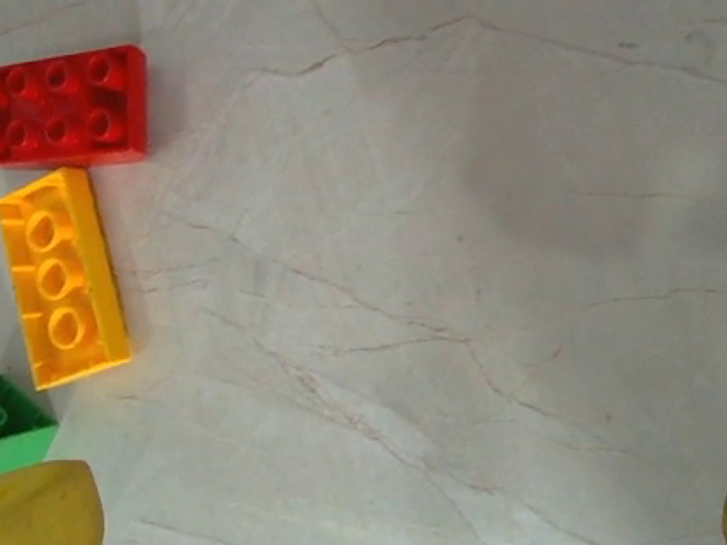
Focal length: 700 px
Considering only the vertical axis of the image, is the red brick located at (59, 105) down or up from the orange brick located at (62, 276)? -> up
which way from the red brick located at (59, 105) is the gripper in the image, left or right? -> right
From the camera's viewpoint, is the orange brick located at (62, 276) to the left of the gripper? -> Yes
